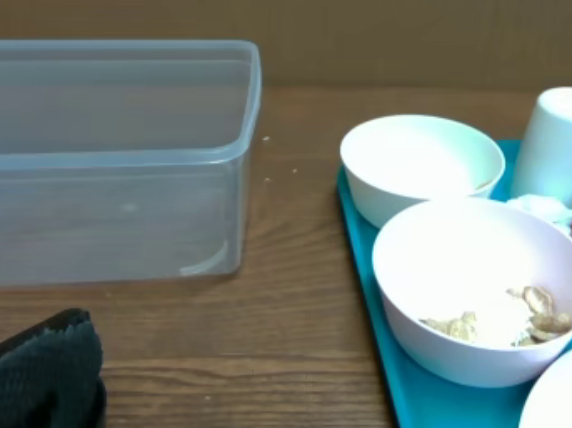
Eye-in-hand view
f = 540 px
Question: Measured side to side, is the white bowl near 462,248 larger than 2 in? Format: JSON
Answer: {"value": true}

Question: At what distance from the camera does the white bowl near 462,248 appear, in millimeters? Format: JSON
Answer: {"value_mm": 342}

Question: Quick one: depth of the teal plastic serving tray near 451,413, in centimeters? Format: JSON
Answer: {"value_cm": 26.3}

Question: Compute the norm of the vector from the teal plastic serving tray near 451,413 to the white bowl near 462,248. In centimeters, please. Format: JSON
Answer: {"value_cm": 10.5}

